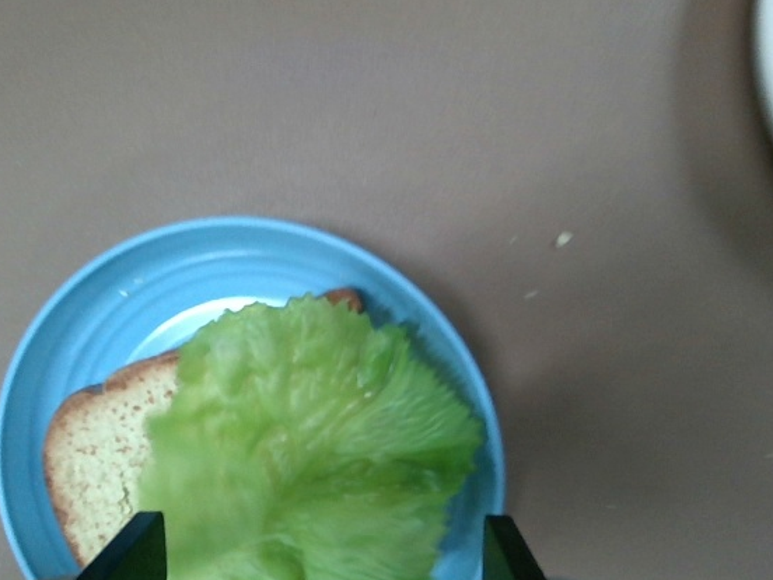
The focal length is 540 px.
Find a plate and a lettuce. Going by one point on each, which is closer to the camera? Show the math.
Plate: at (62, 335), depth ≈ 21.5 cm
Lettuce: at (308, 456), depth ≈ 18.3 cm
Compare the depths: 18.3 < 21.5
Answer: lettuce
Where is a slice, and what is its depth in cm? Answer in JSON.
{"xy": [101, 443], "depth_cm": 21.0}
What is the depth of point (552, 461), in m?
0.224
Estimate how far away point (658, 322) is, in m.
0.213
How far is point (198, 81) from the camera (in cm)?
21.8
